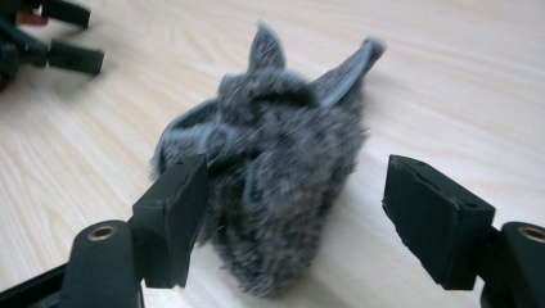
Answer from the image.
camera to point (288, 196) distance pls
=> 11.6 centimeters.
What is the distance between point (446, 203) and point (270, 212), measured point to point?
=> 6.4 centimeters.
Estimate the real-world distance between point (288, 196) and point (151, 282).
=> 6.2 centimeters.
